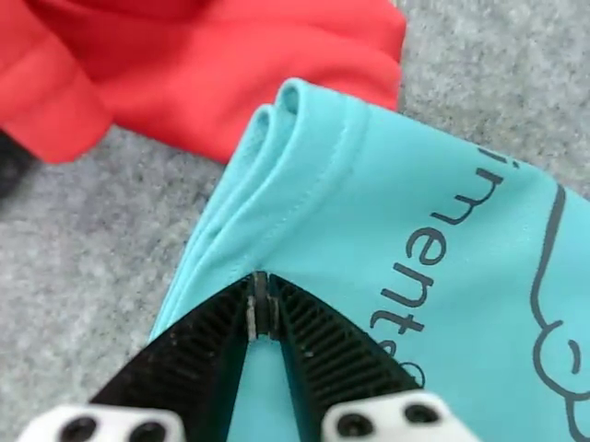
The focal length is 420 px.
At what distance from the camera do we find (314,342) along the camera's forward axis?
0.097 m

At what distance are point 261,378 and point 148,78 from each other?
0.286 ft

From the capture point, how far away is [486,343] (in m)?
0.129

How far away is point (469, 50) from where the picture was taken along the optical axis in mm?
136

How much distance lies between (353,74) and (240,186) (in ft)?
0.144

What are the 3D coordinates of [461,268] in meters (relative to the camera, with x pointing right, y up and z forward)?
(0.053, -0.015, 0.126)

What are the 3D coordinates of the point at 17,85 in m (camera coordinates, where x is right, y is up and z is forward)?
(-0.043, 0.021, 0.068)

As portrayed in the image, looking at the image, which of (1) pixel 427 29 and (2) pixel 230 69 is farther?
(1) pixel 427 29

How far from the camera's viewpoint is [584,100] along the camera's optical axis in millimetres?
140

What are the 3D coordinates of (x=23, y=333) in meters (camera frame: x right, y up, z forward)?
(-0.080, -0.036, 0.128)

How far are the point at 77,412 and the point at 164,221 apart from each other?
0.217 feet

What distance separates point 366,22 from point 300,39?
2.0 cm

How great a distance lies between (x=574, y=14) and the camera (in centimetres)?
13.9

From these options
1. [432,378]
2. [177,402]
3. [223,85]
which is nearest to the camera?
[177,402]

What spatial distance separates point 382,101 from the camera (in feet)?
0.396

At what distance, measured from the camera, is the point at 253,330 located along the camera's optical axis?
4.58 inches

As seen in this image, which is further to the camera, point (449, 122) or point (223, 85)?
point (449, 122)

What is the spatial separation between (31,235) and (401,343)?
0.381ft

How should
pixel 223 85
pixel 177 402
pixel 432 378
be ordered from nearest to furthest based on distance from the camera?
pixel 177 402
pixel 223 85
pixel 432 378

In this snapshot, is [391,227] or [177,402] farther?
[391,227]

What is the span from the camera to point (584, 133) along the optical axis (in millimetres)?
141

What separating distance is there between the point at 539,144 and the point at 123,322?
146 millimetres

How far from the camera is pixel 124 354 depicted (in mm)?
131
